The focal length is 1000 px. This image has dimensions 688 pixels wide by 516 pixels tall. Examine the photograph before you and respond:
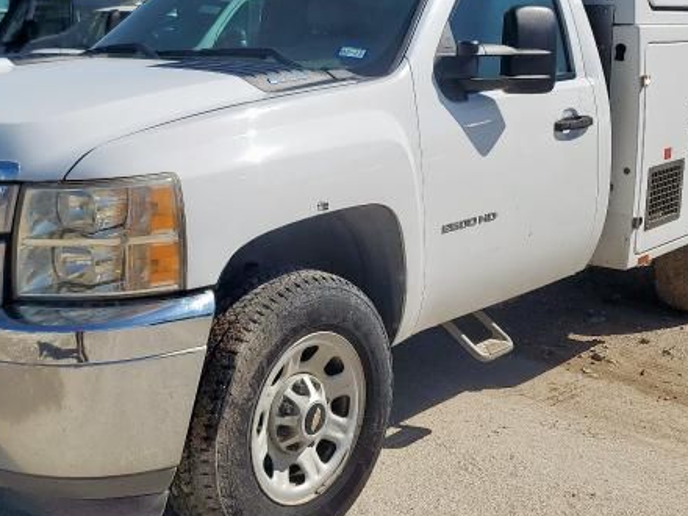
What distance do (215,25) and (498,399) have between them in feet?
7.11

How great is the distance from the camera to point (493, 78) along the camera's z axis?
3773mm

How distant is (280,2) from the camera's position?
4244 mm

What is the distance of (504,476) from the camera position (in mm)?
3969

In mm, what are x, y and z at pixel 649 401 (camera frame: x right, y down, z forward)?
(1436, 667, 4865)

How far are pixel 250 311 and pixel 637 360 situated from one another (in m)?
3.06

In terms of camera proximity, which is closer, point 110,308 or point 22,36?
point 110,308

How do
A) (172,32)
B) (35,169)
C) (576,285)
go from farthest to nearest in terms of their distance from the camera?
(576,285), (172,32), (35,169)

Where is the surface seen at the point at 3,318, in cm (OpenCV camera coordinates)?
(-92, 16, 266)

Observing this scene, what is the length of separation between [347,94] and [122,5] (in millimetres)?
9492

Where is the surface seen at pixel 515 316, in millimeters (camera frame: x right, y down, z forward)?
(1021, 345, 6094)

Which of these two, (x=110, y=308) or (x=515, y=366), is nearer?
(x=110, y=308)

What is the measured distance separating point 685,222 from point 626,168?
841mm

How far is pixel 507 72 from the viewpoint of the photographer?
383 centimetres

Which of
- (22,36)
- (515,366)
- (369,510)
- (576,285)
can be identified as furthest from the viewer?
(22,36)

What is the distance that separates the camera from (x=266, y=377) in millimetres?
3071

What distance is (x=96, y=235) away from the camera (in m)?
2.68

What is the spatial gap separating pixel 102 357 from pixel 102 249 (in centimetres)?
29

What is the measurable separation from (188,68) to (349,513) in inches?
67.0

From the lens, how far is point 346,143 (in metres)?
3.26

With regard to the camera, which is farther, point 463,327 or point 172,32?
point 463,327

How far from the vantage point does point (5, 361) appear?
2.62m

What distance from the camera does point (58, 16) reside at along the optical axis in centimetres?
1149
